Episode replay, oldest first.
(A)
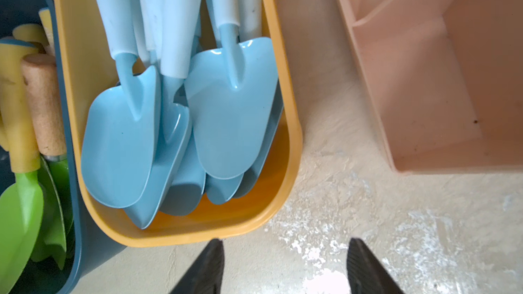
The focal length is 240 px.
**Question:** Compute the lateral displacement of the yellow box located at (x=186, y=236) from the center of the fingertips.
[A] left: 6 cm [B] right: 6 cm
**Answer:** [A]

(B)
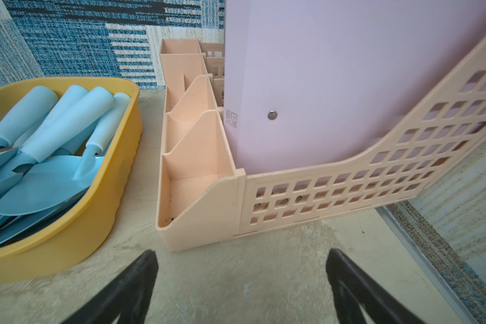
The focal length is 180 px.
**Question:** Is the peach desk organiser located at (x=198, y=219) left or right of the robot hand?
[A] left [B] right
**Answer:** [A]

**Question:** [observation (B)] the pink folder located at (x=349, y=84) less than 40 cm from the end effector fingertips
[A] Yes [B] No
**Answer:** [A]

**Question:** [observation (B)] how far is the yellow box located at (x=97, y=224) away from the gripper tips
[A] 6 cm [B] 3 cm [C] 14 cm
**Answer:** [C]

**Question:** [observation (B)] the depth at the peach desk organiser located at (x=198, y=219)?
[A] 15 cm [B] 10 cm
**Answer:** [A]

